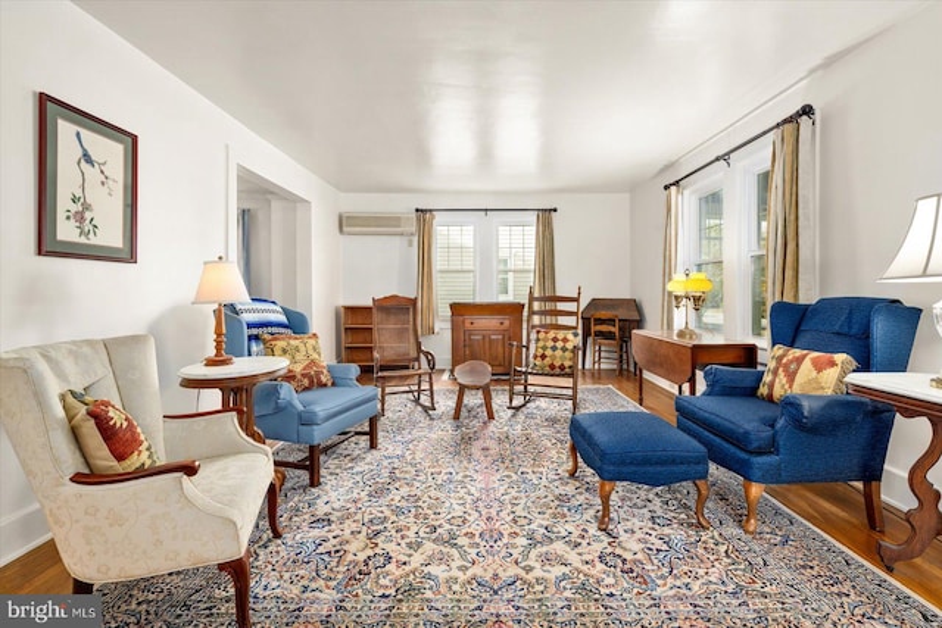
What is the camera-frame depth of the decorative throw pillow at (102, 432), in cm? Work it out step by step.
Opposite edges: (78, 390), (115, 474)
Actual size across the line of sight: about 27.7 cm
Apparent size = sqrt((115 - 78)^2 + (474 - 390)^2) = 92 px
Focal length: about 430 px
Distance from the camera = focal length * actual size / apparent size = 430 * 27.7 / 92 = 129.5 cm
